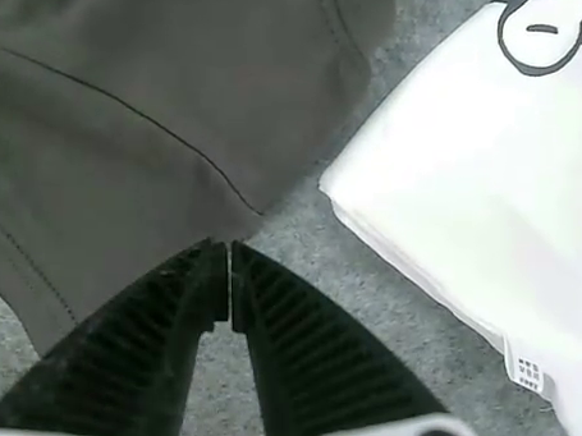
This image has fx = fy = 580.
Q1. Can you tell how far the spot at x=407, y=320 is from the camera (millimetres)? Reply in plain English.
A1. The z-distance from the camera to the spot at x=407, y=320 is 255 millimetres.

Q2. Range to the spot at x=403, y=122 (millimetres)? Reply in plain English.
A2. The estimated depth of the spot at x=403, y=122 from the camera is 199 millimetres.

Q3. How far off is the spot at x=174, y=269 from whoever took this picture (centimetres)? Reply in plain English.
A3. The camera sees the spot at x=174, y=269 at a depth of 12.2 centimetres.

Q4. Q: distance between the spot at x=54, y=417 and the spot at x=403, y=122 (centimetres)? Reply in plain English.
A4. The vector from the spot at x=54, y=417 to the spot at x=403, y=122 has a length of 15.0 centimetres.

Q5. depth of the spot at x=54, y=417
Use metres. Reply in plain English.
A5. From where the picture was taken, the spot at x=54, y=417 is about 0.082 metres away.

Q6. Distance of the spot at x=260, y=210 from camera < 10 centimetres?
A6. No

